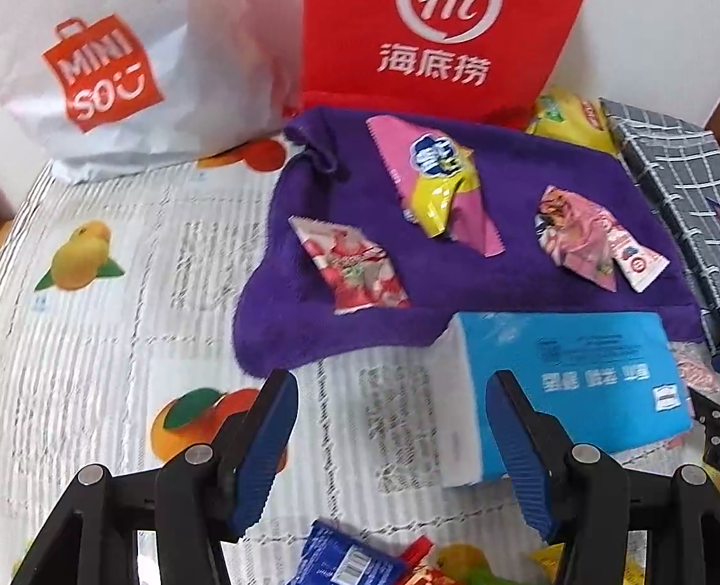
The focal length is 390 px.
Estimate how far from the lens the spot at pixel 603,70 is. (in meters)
It's about 0.392 meters away.
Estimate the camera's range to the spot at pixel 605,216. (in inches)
Its depth is about 11.7 inches.
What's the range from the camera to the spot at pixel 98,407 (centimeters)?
Depth: 19.8 centimeters.
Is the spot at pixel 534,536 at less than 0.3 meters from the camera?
Yes
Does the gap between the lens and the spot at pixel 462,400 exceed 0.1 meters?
Yes
